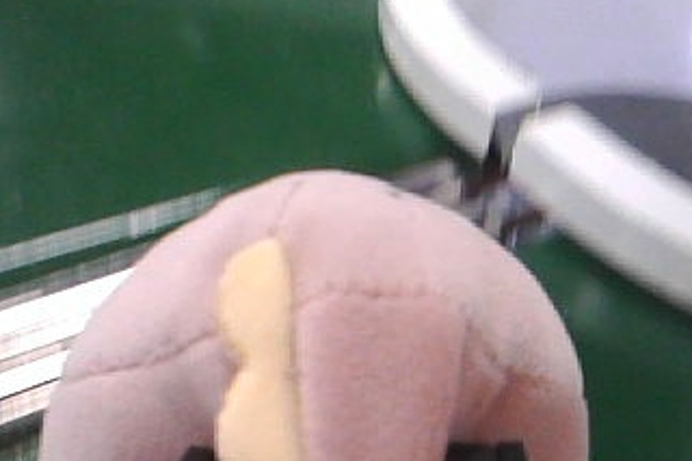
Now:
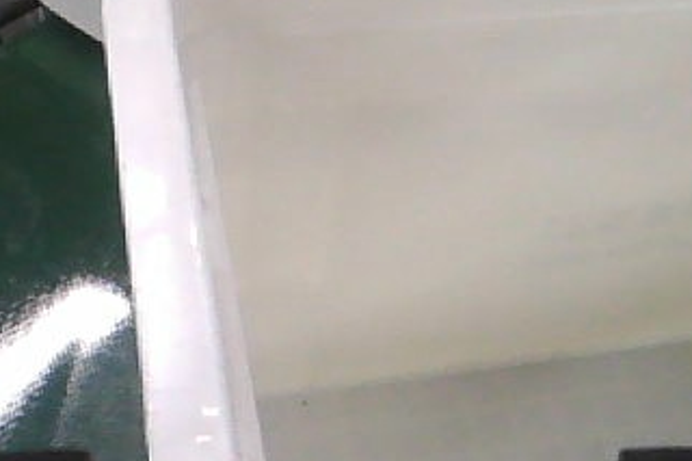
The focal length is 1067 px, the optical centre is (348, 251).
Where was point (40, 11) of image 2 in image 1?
[543, 223]
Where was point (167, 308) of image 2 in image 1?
out of view
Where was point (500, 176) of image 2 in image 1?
out of view
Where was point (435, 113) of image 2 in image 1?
out of view
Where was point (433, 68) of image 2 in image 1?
out of view
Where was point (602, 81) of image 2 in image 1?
out of view
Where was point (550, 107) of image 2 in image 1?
out of view
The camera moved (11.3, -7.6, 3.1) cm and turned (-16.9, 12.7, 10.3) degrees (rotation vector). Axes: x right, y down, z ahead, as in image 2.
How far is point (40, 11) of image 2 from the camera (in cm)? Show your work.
Match in image 1: (543, 223)
Lens distortion: small
Without the rotation = (543, 223) rotated by (16.9, -12.7, -10.3) degrees = (270, -116)
Parallax in x = 270 - 40 = 230 px
Pixels from centre = 270 - 348 = -78 px
Depth = (focal length · move right - pixels from centre · move ahead) / parallax = (1067 · 11.3 - (-78) · 3.1) / 230 = (12057.1 - (-241.8)) / 230 = 12298.9 / 230 = 53.5 cm
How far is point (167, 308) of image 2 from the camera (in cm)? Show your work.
Match in image 1: out of view, so can't triangulate
Depth by eye ≈ 19.6 cm
